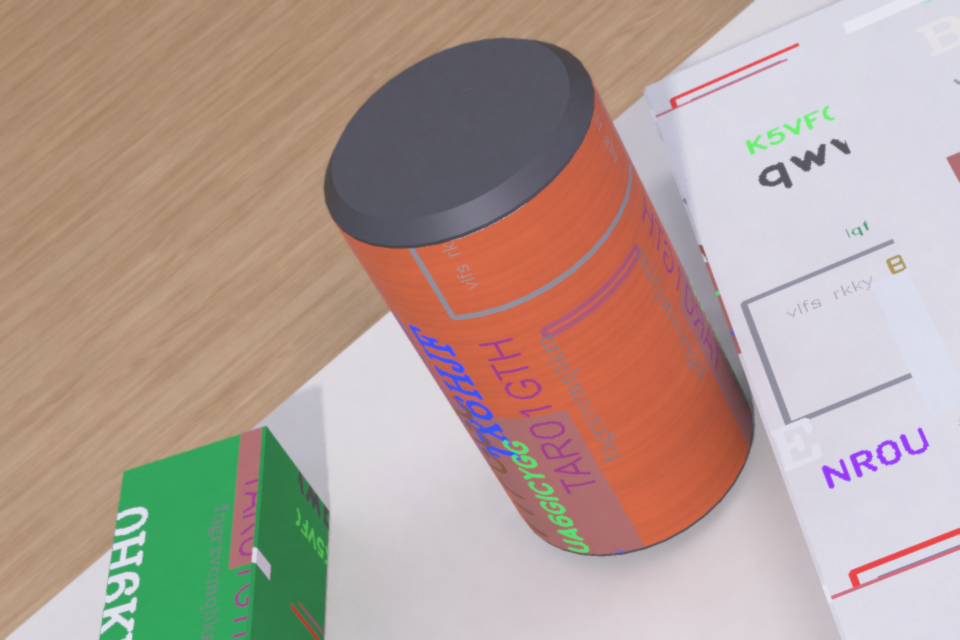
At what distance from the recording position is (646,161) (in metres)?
0.609

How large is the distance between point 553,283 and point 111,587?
0.505 ft

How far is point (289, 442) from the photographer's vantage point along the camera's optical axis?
1.928 feet

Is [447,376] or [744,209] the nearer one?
[447,376]

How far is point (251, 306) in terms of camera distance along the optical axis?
6.745ft

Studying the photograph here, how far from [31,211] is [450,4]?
0.546m

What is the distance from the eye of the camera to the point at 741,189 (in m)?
0.531

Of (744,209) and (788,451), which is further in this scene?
(744,209)

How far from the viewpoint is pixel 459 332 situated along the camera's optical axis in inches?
17.73

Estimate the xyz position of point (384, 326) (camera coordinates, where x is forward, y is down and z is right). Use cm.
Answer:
(60.6, 0.2, -2.9)

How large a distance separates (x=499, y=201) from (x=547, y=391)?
0.055 metres

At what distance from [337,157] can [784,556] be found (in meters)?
0.145

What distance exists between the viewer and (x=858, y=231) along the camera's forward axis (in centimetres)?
50.2

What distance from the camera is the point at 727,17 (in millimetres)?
2062

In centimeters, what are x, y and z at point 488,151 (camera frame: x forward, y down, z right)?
(43.6, -3.7, 0.2)

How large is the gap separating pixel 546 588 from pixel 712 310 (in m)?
0.096

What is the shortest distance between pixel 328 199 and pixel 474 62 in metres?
0.047

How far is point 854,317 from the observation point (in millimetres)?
483

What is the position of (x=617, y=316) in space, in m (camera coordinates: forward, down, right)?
(0.455, -0.001, 0.031)

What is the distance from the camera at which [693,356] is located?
1.574ft
